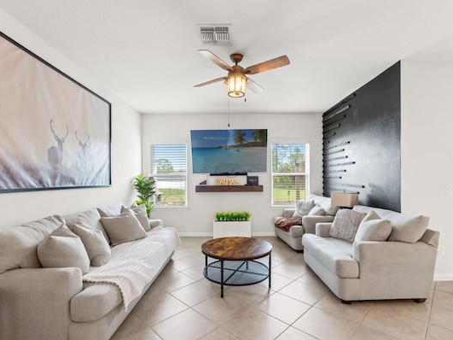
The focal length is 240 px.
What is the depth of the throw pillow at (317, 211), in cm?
441.0
